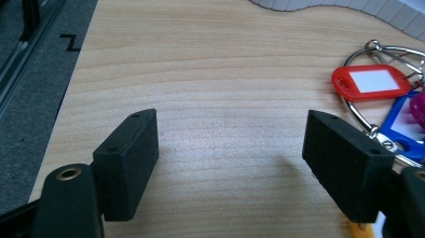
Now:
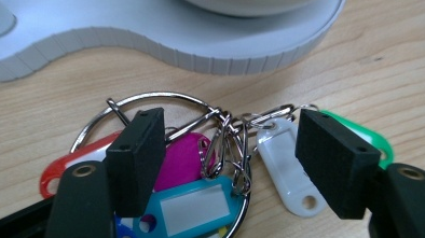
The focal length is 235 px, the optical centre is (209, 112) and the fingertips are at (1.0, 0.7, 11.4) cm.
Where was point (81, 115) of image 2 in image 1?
[338, 48]
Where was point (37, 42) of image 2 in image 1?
out of view
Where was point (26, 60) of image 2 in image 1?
out of view
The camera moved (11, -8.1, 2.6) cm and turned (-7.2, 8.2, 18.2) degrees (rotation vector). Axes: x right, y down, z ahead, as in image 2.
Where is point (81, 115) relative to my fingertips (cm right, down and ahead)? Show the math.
In image 1: (338, 48)
Lens distortion: small
Corrected for the turn = (338, 48) rotated by (7.2, -8.2, -18.2) degrees = (273, -12)
Disparity in x = 273 - 81 = 192 px
Pixels from centre = 273 - 209 = 64 px
Depth = (focal length * move right - pixels from centre * move ahead) / disparity = (235 * 11 - 64 * 2.6) / 192 = (2585 - 166.4) / 192 = 2418.6 / 192 = 12.6 cm
Right of the camera = (x - centre x) * depth / focal length = (81 - 209) * 12.6 / 235 = -6.9 cm
Down from the camera = (y - centre y) * depth / focal length = (115 - 112) * 12.6 / 235 = 0.2 cm
From the fingertips = (right, down, depth) - fingertips = (-6.9, 0.2, 12.6) - (1.0, 0.7, 11.4) = (-7.9, -0.5, 1.2) cm
Between the fingers? no
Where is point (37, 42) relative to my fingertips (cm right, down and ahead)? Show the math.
In image 1: out of view, so can't triangulate
Depth ~ 12.5 cm
Right of the camera ~ -9.3 cm
Down from the camera ~ -3.8 cm
From the fingertips = (right, down, depth) - fingertips = (-9.3, -3.8, 12.5) - (1.0, 0.7, 11.4) = (-10.3, -4.5, 1.1) cm
Between the fingers? no
